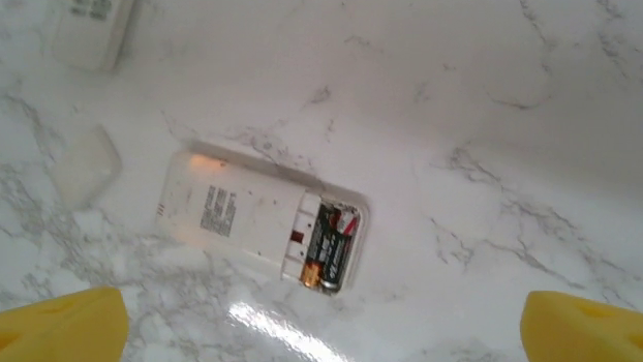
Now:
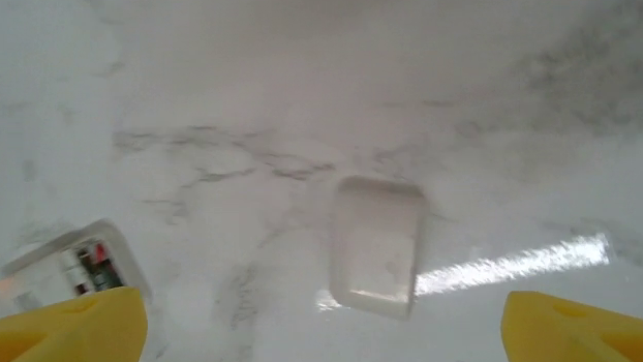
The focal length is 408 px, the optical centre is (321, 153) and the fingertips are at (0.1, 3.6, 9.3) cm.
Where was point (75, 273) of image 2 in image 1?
[305, 221]
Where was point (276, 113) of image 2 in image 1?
out of view
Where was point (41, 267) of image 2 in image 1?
[269, 185]
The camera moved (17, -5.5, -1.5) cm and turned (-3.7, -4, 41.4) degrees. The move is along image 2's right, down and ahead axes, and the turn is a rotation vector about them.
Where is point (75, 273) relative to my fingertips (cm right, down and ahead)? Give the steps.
Match in image 1: (305, 221)
Lens distortion: small
Without the rotation = (305, 221) rotated by (3.7, 4, -41.4) degrees = (371, 180)
Shift in x = 371 − 75 = 296 px
Pixels from centre = 371 − 321 = 50 px
Depth = (focal length × move right − pixels from centre × move ahead) / shift = (408 × 17 − 50 × (-1.5)) / 296 = (6936 − (-75)) / 296 = 7011 / 296 = 23.7 cm
Right of the camera ≈ -14.4 cm
Down from the camera ≈ 7.1 cm
Offset = (right, down, depth) − fingertips = (-14.4, 7.1, 23.7) − (0.1, 3.6, 9.3) = (-14.5, 3.5, 14.4) cm
Between the fingers? no
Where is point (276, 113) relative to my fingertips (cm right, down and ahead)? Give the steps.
Match in image 1: out of view, so can't triangulate
Depth ≈ 17.9 cm
Right of the camera = (x − centre x) × depth / focal length = (276 − 321) × 17.9 / 408 = -2.0 cm
Down from the camera = (y − centre y) × depth / focal length = (113 − 153) × 17.9 / 408 = -1.8 cm
Offset = (right, down, depth) − fingertips = (-2.0, -1.8, 17.9) − (0.1, 3.6, 9.3) = (-2.1, -5.4, 8.6) cm
Between the fingers? no
